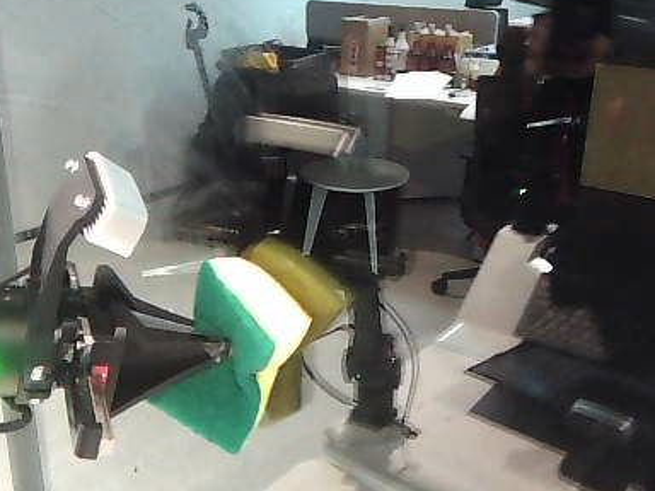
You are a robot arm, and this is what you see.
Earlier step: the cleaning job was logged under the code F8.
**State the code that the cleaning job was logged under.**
The cleaning job was logged under the code F8.

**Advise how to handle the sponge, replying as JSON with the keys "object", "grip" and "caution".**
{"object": "sponge", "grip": "pinch it firmly enough to stop it slipping", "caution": "it is soft, so avoid squeezing it more than needed"}

**Depth to the sponge seen at <239, 353>, please. (Unit: cm) Roughly is fine. Don't use digits.**
forty-four centimetres

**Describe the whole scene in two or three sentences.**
A black gripper holds a green and yellow sponge up close to what looks like a reflective, see-through surface. Behind it is an indoor workspace with a round stool, a desk holding bottles and papers, and various dark equipment.

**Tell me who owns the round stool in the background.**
Can't tell from the photo.

